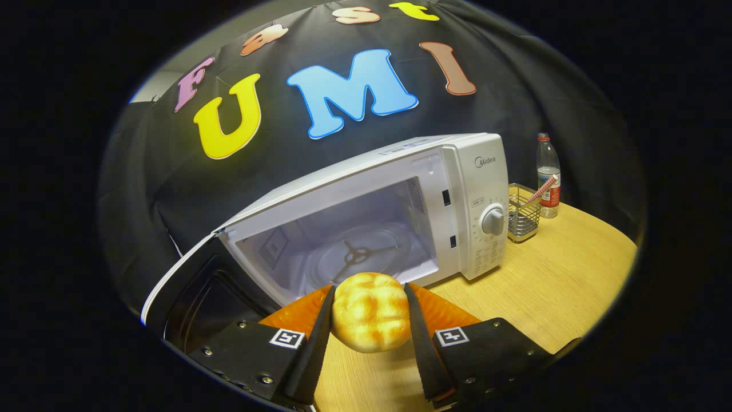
**Question:** If I drew a straight line from the bun at column 370, row 312 to the spot at pixel column 307, row 104, how long would it be, in centimetres?
**Answer:** 57 centimeters

**Question:** Let me check the distance from the spot at pixel column 508, row 218 to the open microwave at column 434, row 194. Report lengths in centimetres.
**Answer:** 12 centimeters

**Question:** what depth is the bun at column 370, row 312 at
Report lengths in centimetres.
**Answer:** 10 centimeters

**Question:** Depth estimate for the open microwave at column 434, row 194, please. Report lengths in centimetres.
**Answer:** 20 centimeters

**Question:** Please report the distance between the lens and the spot at pixel column 307, row 104. Report lengths in centimetres.
**Answer:** 43 centimeters

